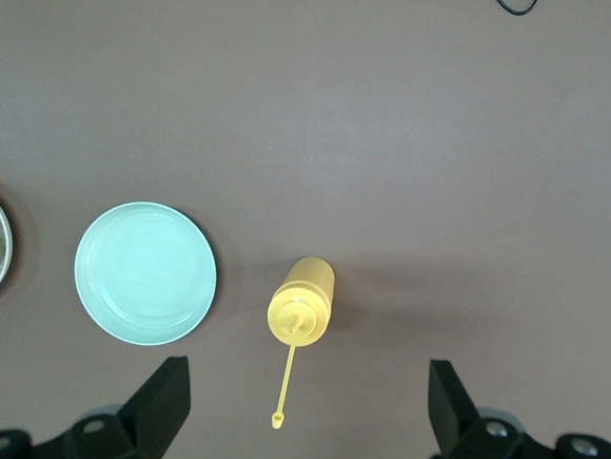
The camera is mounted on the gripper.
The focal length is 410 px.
Determine whether the mint-green plate seen at (143, 259) is wider than 300 mm. (yes/no)
=> No.
Determine whether the yellow squeeze bottle or the mint-green plate seen at (143, 259) is closer to the camera.
=> yellow squeeze bottle
Estimate how far the yellow squeeze bottle seen at (298, 313) lies from the mint-green plate seen at (143, 259) in the physical scene. Give it in millimeters. Roughly is fine.
=> 297
